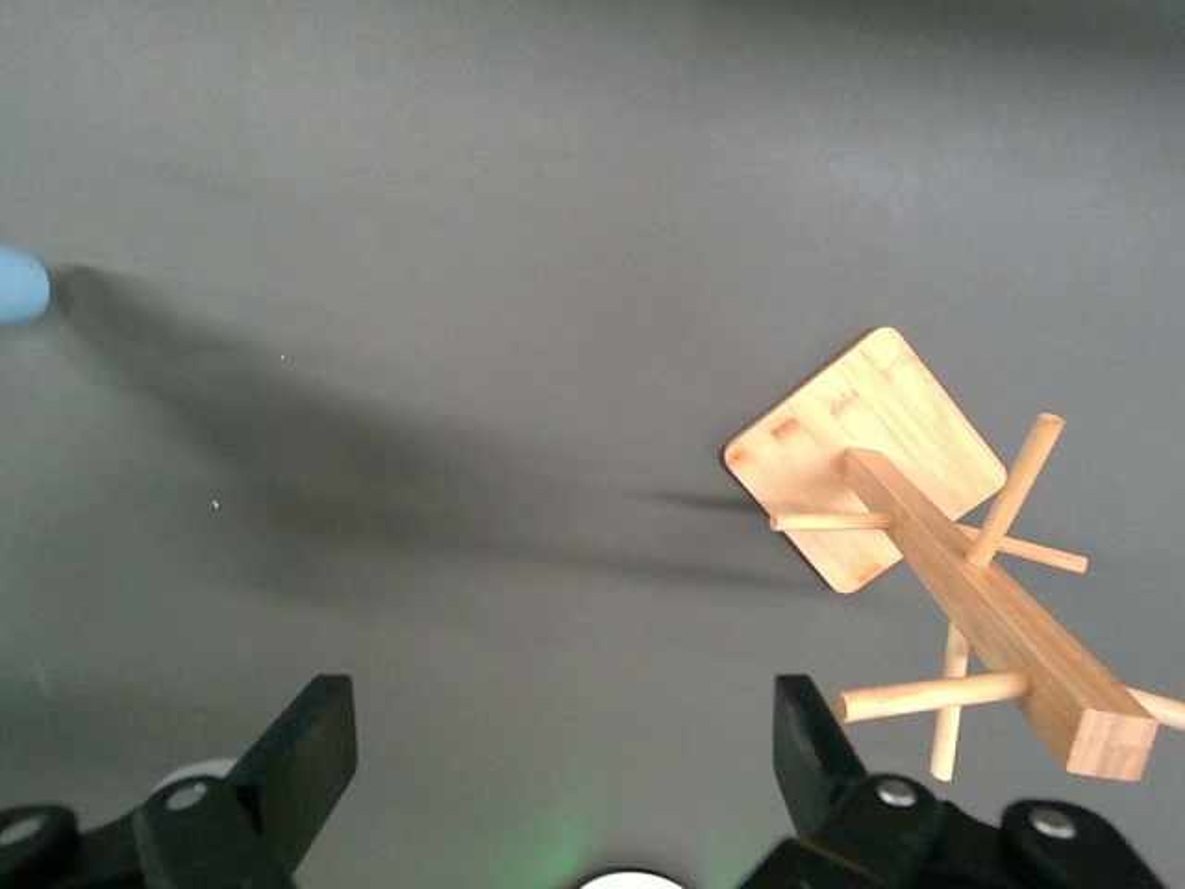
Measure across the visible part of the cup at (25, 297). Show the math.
Physical size ≈ 5.7 cm
Edge pixels: (25, 252), (25, 323)
Apparent size = 323 − 252 = 71 px
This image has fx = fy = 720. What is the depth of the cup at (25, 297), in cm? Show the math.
Distance from the camera = focal length × physical size / apparent size = 720 × 5.7 / 71 = 57.8 cm
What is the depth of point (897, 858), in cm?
9.1
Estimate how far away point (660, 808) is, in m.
0.658
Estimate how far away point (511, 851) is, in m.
0.686
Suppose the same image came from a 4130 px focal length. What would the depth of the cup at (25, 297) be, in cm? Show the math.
Distance from the camera = focal length × physical size / apparent size = 4130 × 5.7 / 71 = 331.6 cm
